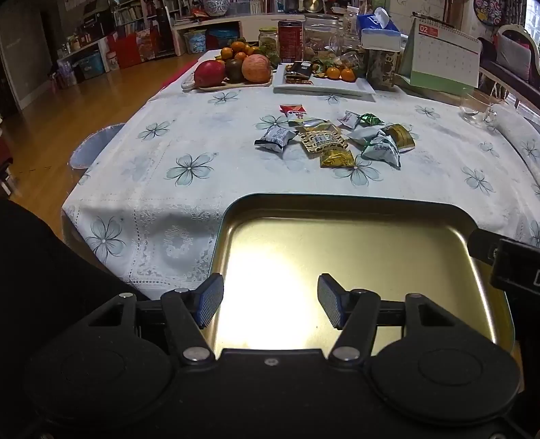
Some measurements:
Q: What's the length of the vector from the spot at pixel (x=163, y=157) to the spot at pixel (x=374, y=158)? (Unit: millimetres) Answer in a sentence.
A: The 3D distance between the spot at pixel (x=163, y=157) and the spot at pixel (x=374, y=158) comes to 353 millimeters.
Q: Calculate the distance from the spot at pixel (x=273, y=122) to the spot at pixel (x=174, y=173). (Unit: millimetres) Answer in a sentence.
A: The distance separating the spot at pixel (x=273, y=122) and the spot at pixel (x=174, y=173) is roughly 211 millimeters.
Q: What depth does the camera see the spot at pixel (x=273, y=122) at? (Unit: millimetres) Answer in a sentence.
A: The camera sees the spot at pixel (x=273, y=122) at a depth of 461 millimeters.
Q: Work out how far the spot at pixel (x=374, y=158) is from the camera's viewpoint. (Unit: millimetres) Answer in a sentence.
A: The spot at pixel (x=374, y=158) is at a depth of 377 millimeters.
Q: For my depth test, please say which of the spot at pixel (x=163, y=157) and the spot at pixel (x=238, y=354) is the farther object. Answer in a sentence.
A: As for the spot at pixel (x=163, y=157) and the spot at pixel (x=238, y=354), the farther away is the spot at pixel (x=163, y=157).
Q: If you measured straight from the spot at pixel (x=91, y=116) to the spot at pixel (x=233, y=37) with a ruler, what would you get? (Unit: millimetres) Answer in a sentence.
A: Measured in 3D, the distance from the spot at pixel (x=91, y=116) to the spot at pixel (x=233, y=37) is 1539 millimeters.
Q: Compare the spot at pixel (x=233, y=37) with the spot at pixel (x=91, y=116): which one is closer to the camera? Answer in a sentence.
A: The spot at pixel (x=233, y=37) and the spot at pixel (x=91, y=116) differ in depth, and the closer of them is the spot at pixel (x=91, y=116).
